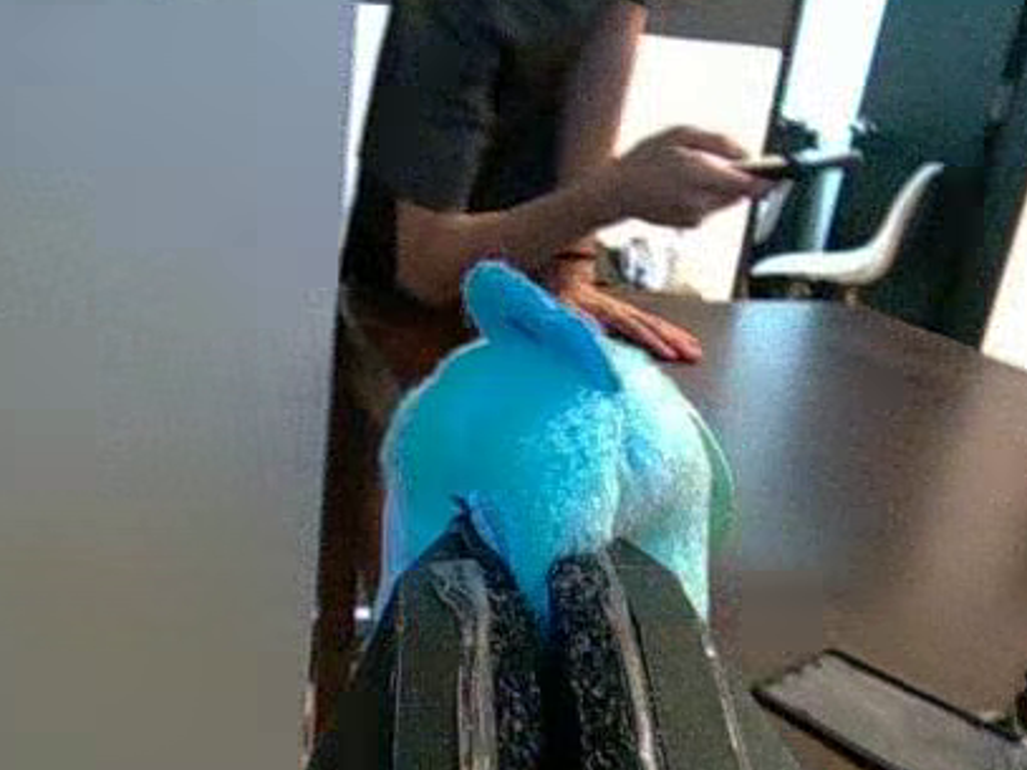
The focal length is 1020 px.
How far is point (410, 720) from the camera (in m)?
0.072
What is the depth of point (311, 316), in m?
0.865
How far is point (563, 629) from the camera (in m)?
0.082
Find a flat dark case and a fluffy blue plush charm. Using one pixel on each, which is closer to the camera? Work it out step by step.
Flat dark case: at (899, 735), depth ≈ 41.4 cm
Fluffy blue plush charm: at (551, 438), depth ≈ 10.1 cm
Compare the depths: 10.1 < 41.4
Answer: fluffy blue plush charm
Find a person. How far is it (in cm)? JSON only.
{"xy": [546, 71], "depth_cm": 101.1}
